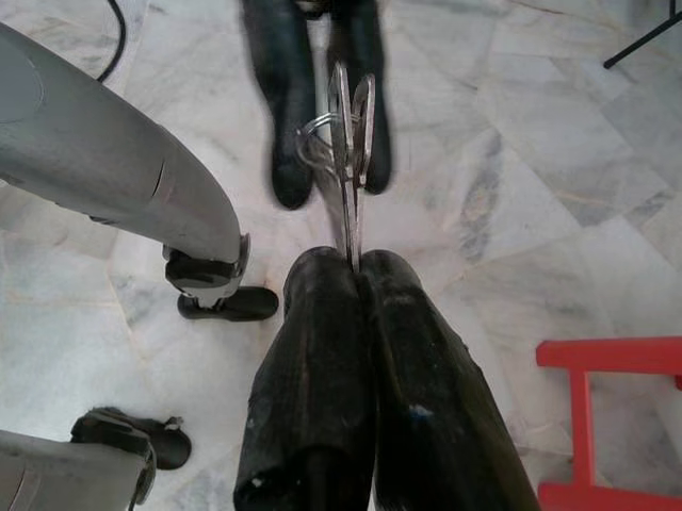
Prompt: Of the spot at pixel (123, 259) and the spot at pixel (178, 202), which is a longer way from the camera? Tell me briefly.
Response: The spot at pixel (123, 259).

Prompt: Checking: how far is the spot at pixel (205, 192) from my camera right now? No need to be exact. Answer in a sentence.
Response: It's 38 centimetres away.

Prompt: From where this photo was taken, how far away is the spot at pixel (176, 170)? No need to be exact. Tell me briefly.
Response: Close to 33 centimetres.

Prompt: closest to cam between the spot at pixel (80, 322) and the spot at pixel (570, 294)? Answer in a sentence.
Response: The nearer one is the spot at pixel (80, 322).

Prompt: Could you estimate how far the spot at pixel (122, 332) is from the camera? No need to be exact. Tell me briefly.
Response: Estimated at 80 centimetres.

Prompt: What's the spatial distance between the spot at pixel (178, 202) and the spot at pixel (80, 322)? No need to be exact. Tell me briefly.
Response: 61 centimetres

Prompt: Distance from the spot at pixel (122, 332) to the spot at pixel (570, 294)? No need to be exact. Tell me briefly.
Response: Somewhere around 95 centimetres.

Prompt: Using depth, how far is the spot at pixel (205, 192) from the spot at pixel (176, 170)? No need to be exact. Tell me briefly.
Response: About 5 centimetres apart.

